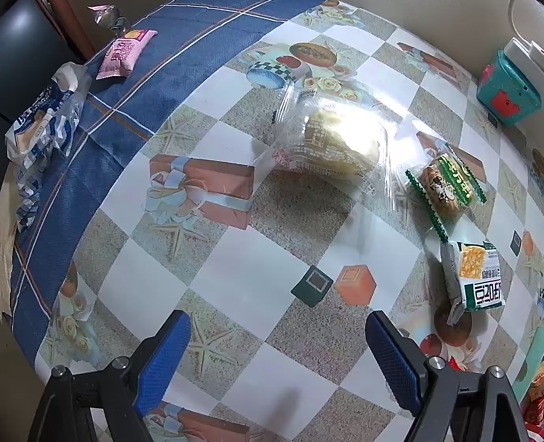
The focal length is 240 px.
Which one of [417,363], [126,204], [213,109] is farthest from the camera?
[213,109]

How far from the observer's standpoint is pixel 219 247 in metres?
0.17

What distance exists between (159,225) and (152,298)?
5.5cm

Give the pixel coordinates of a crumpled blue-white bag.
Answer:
[43, 119]

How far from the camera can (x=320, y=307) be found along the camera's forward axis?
0.507ft

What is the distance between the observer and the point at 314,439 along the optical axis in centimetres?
12.7

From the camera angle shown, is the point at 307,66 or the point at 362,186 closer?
the point at 362,186

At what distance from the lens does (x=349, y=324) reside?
0.15 meters

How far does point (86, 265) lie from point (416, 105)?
352 mm

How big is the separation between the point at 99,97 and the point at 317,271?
0.32m

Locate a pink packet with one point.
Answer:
(124, 52)

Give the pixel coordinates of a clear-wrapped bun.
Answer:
(338,143)

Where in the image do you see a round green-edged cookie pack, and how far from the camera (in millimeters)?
[448,185], 152 millimeters

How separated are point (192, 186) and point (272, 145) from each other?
0.229 feet

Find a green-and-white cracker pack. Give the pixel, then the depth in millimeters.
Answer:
(476, 278), 131 millimeters

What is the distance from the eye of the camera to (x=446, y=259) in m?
0.15

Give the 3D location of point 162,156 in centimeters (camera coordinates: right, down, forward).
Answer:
(-9.3, -5.7, 18.6)

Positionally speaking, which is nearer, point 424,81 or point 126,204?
point 126,204

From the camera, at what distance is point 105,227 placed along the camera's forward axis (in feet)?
0.56

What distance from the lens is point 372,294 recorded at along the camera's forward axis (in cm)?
15.6

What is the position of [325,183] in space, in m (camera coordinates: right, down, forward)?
(0.040, -0.029, 0.177)

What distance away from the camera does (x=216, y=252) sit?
0.17m
